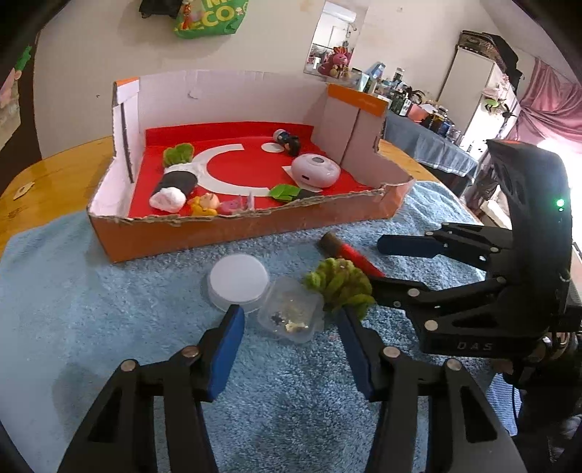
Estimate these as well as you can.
Input: Taking point [160, 310] as the closer one, how much farther is point [405, 329], in metres?
Output: 0.027m
Input: Work out how far point [309, 428] is from the camera's viewpoint. I need it in metres.
Output: 0.089m
Input: depth of point [176, 426]
I need it in metres.
Output: 0.042m
Input: So how far away from us is point [294, 393] in this picture, in metres?
Output: 0.101m
Input: Depth to point [224, 257], please. I need it in metres.
Output: 0.137m
